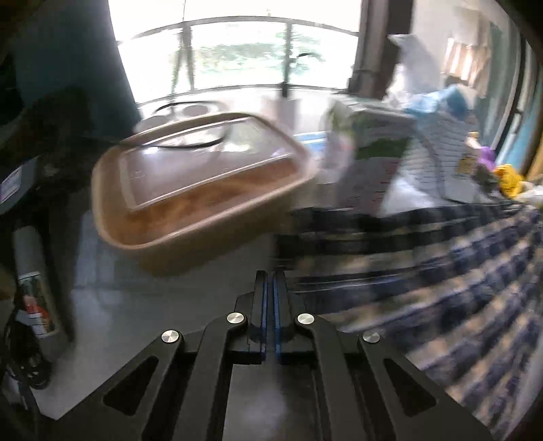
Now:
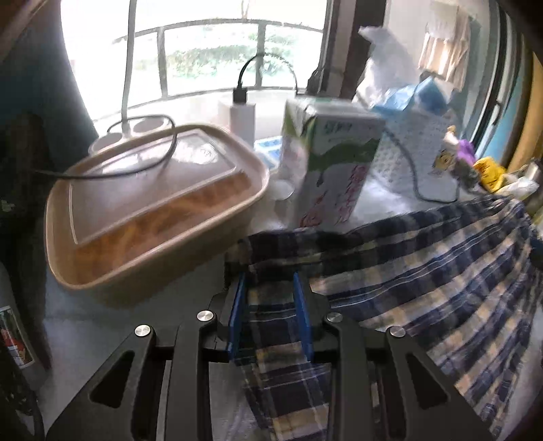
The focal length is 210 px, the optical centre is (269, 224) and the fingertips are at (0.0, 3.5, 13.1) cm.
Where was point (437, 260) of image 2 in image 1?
[459, 252]
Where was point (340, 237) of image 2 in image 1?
[377, 220]
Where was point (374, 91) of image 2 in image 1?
[404, 94]
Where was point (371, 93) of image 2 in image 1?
[401, 95]
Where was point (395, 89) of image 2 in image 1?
[423, 93]
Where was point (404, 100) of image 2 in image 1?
[431, 104]
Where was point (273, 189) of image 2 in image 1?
[319, 175]
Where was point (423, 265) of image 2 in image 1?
[447, 255]
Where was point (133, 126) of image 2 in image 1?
[182, 109]
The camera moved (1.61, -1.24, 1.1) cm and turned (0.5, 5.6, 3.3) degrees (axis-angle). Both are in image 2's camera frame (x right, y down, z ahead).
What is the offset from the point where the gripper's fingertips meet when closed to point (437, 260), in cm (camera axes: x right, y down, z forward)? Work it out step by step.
In image 1: (459, 252)
Lens distortion: too large to triangulate
Depth ≈ 14.1 cm
Right of the camera ≈ 15.1 cm
Down from the camera ≈ 3.3 cm
From the fingertips = (right, down, depth) - fingertips = (15.1, 3.3, 14.1) - (0.0, 3.5, 13.1) = (15.1, -0.2, 1.0) cm
Would closing now pinch that exact spot? no
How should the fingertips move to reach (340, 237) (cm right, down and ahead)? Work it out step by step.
In image 1: (377, 220)
Lens distortion: too large to triangulate
Depth ≈ 13.8 cm
Right of the camera = (x - centre x) × depth / focal length = (340 - 269) × 13.8 / 210 = 4.7 cm
Down from the camera = (y - centre y) × depth / focal length = (237 - 224) × 13.8 / 210 = 0.9 cm
From the fingertips = (right, down, depth) - fingertips = (4.7, 0.9, 13.8) - (0.0, 3.5, 13.1) = (4.7, -2.6, 0.7) cm
Would closing now pinch that exact spot? no
